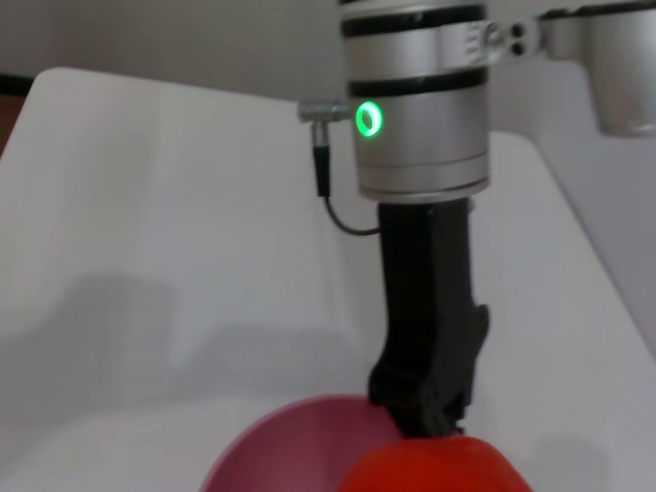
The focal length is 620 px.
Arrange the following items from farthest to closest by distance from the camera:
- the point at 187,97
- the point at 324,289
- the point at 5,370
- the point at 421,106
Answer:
the point at 187,97
the point at 324,289
the point at 5,370
the point at 421,106

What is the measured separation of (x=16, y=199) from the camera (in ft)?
1.74

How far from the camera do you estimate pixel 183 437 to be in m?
0.42

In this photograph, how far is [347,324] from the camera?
1.701 feet

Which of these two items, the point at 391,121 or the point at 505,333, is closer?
the point at 391,121

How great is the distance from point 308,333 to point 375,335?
0.06 metres

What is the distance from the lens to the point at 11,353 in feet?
1.41

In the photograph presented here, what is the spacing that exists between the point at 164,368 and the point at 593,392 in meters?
0.35

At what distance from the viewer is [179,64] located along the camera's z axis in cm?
138.6

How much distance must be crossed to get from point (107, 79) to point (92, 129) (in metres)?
0.10

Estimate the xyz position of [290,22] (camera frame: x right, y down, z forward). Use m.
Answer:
(-0.085, -0.435, 1.204)

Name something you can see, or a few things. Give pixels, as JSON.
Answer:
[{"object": "orange", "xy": [440, 466]}]

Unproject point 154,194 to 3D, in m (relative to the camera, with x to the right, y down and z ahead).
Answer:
(-0.167, -0.049, 0.575)

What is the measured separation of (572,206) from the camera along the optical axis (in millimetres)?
717

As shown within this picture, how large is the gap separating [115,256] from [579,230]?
487 mm

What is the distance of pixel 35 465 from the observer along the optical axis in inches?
15.03

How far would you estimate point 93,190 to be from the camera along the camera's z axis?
1.842 feet
